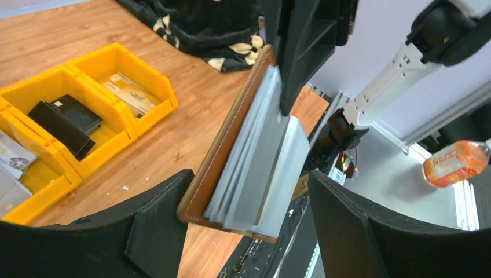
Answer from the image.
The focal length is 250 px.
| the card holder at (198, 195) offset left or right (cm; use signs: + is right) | -2.3 |
